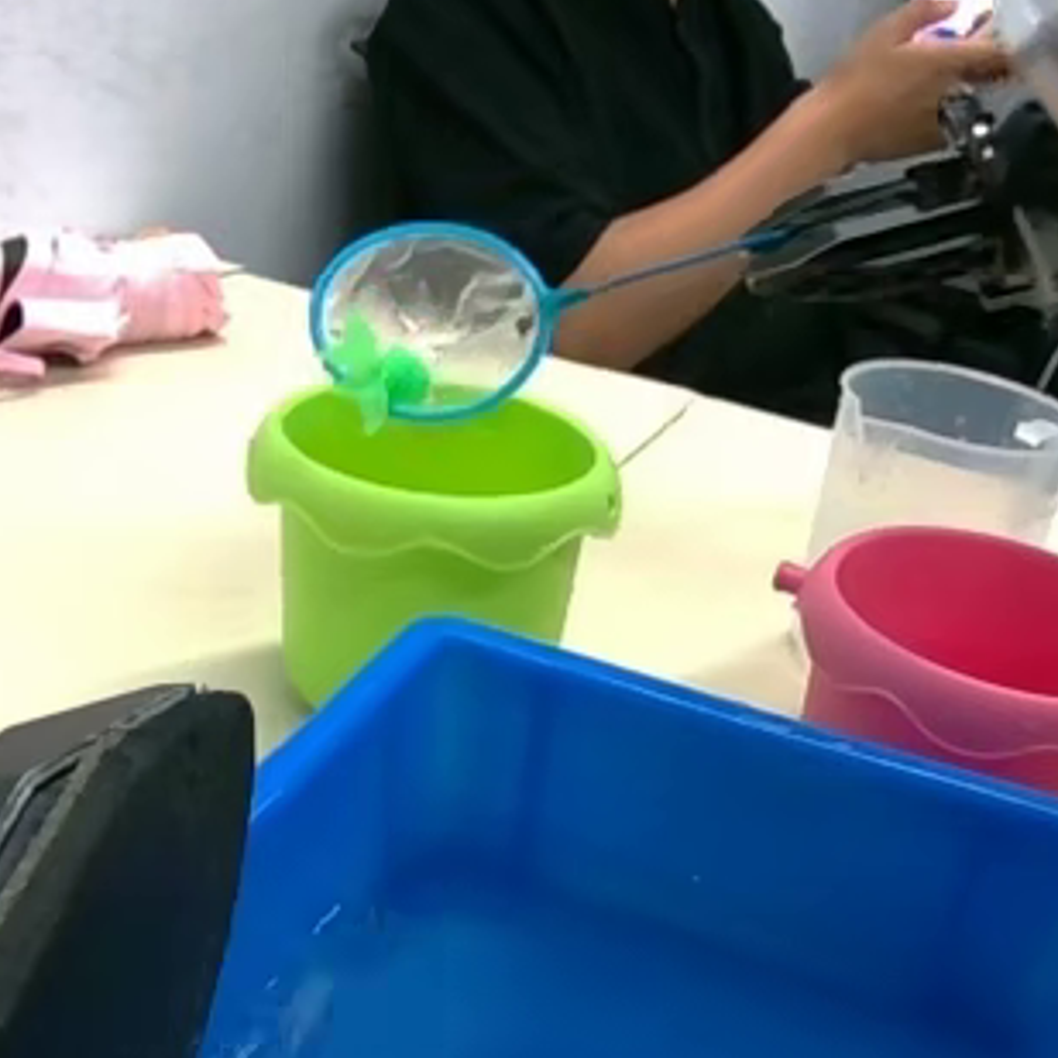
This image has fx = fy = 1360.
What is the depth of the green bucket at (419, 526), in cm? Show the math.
Real span ≈ 10.8 cm
Endpoints: (283, 554), (620, 485)
Span in the image = √((620 - 283)² + (554 - 485)²) = 344 px
Distance = focal length · real span / span in the image = 1360 · 10.8 / 344 = 42.7 cm
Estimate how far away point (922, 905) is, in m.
0.340
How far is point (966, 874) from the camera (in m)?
0.335
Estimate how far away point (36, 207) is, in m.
0.835
